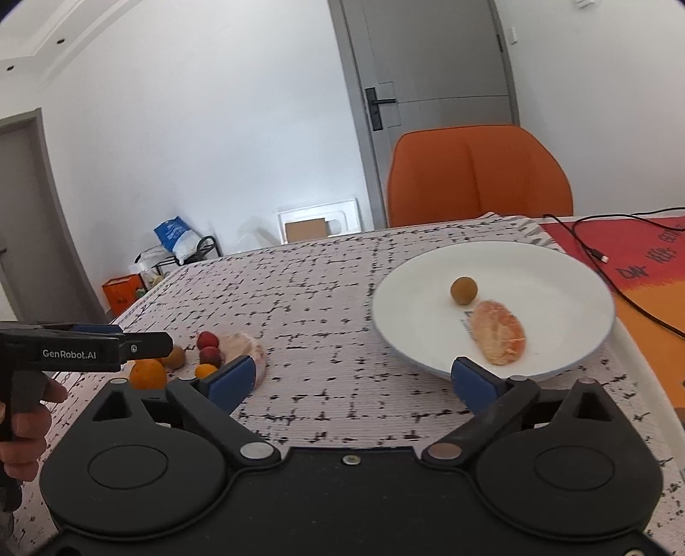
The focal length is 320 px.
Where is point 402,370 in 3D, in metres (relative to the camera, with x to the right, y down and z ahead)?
(0.039, 0.068, 0.239)

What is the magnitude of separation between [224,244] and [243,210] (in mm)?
281

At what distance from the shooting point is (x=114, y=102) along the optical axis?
152.6 cm

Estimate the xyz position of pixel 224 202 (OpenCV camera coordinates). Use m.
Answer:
(-0.792, -0.498, 1.836)

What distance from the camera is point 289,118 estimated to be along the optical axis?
61.54 inches

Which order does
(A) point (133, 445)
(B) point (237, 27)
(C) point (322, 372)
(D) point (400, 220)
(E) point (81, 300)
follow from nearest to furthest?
(A) point (133, 445), (C) point (322, 372), (D) point (400, 220), (B) point (237, 27), (E) point (81, 300)

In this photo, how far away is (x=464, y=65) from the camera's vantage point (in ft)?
4.286

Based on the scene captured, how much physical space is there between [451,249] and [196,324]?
31.2 cm

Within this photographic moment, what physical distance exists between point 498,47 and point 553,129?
618 millimetres

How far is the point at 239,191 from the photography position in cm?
179.1

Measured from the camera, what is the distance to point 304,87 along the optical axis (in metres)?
1.474

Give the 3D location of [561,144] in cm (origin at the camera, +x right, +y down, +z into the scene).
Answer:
(87.6, -58.1, 103.5)

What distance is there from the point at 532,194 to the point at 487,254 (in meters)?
0.521

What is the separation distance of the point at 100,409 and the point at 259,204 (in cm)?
188.9

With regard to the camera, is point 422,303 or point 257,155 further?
point 257,155

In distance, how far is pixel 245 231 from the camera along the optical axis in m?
1.904

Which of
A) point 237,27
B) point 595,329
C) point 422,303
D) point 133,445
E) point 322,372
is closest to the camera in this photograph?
point 133,445

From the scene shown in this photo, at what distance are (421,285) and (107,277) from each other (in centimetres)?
292.6

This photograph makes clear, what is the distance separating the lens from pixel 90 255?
2.074 metres

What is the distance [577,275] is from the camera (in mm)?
241

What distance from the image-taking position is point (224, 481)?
4.6 cm

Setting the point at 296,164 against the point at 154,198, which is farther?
the point at 154,198

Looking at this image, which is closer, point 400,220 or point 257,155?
point 400,220
